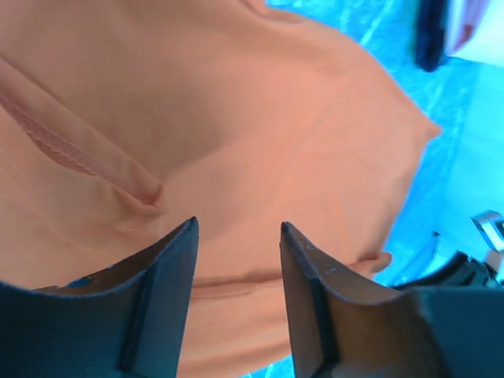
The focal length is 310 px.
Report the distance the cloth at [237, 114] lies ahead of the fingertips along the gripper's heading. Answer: Around 8 centimeters to go.
